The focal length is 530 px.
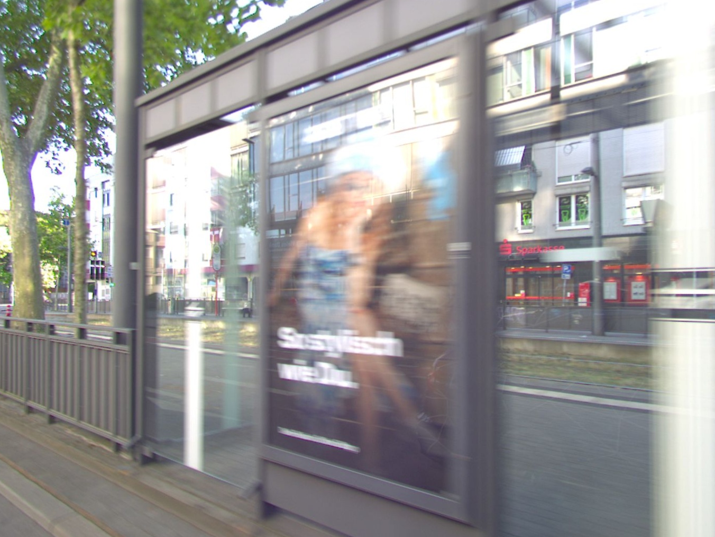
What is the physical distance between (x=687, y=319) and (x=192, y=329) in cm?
2335

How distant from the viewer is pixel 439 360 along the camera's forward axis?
39.3 ft

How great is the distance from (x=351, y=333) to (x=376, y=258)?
614 inches

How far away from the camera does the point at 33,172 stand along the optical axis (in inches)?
562

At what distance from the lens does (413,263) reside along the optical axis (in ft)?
6.95

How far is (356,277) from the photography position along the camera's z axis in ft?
7.95

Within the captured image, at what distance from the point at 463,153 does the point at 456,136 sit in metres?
0.07

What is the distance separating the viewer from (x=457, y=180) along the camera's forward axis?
2.08 metres

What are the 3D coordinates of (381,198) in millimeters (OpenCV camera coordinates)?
(103, -290, 2255)

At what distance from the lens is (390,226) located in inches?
87.0

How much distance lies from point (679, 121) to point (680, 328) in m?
0.62

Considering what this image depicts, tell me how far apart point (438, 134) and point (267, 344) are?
14672 mm

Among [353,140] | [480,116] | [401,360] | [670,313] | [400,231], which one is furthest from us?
[401,360]

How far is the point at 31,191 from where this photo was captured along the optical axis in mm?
14048

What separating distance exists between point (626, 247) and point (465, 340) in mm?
13453

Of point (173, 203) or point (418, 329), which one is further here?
point (173, 203)

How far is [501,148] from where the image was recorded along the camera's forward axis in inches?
78.3

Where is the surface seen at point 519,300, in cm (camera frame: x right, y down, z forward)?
(62, 12, 200)

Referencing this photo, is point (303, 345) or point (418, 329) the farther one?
point (418, 329)

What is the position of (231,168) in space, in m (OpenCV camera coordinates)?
(-0.89, -0.69, 3.77)

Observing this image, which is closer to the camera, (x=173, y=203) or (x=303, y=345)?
(x=303, y=345)

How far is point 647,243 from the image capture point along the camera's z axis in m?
1.67

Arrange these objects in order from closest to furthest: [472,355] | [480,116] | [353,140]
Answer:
1. [480,116]
2. [353,140]
3. [472,355]
